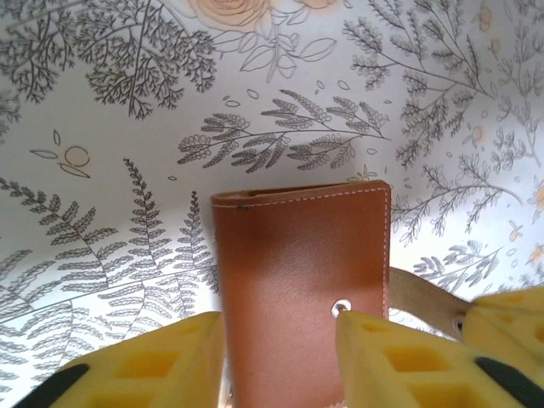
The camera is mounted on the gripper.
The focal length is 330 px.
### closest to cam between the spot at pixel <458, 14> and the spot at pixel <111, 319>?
the spot at pixel <111, 319>

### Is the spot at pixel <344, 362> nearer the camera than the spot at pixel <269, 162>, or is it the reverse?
the spot at pixel <344, 362>

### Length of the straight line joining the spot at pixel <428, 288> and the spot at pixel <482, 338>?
3.5 centimeters

